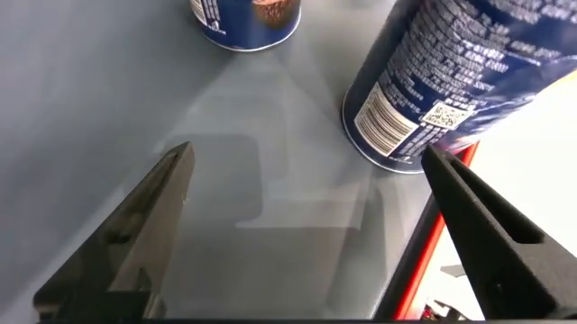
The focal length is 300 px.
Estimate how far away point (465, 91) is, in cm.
9.1
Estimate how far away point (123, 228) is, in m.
0.08
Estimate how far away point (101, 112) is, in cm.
16.2
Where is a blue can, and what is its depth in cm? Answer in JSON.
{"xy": [247, 25], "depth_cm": 16.0}
